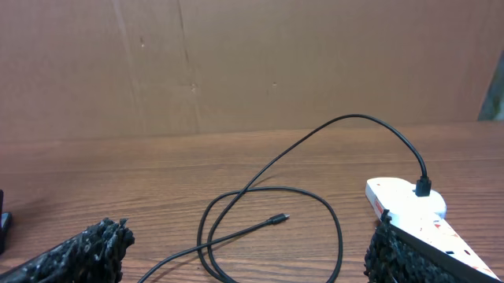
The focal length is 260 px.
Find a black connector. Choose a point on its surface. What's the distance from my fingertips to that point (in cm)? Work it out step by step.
Where the fingertips would meet: pixel (249, 234), depth: about 9.5 cm
Black connector: pixel (422, 191), depth: about 28.4 cm
Forward = object depth - fingertip depth = 28.4 - 9.5 = 18.9 cm
Right of the fingertips: about 19.4 cm
Down from the fingertips: about 2.3 cm
Distance = sqrt(forward^2 + right^2 + down^2) = sqrt(18.9^2 + 19.4^2 + 2.3^2) = 27.2 cm
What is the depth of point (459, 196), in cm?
36.9
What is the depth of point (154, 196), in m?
0.428
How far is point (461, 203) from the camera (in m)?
0.356
